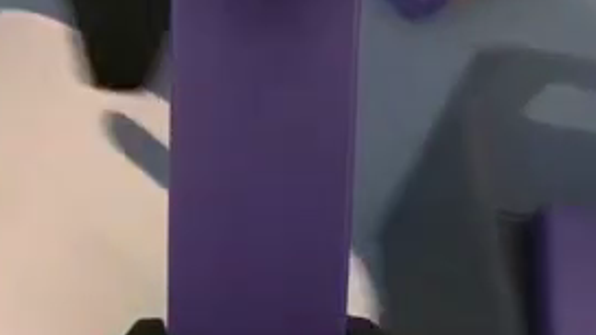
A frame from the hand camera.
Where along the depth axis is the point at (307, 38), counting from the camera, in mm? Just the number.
96
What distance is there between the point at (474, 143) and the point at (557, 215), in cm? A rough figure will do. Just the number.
9
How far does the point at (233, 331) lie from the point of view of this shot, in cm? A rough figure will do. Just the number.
10
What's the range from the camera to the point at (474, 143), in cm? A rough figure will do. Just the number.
23
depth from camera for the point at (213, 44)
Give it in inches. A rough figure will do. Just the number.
4
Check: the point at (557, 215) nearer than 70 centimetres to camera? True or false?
true
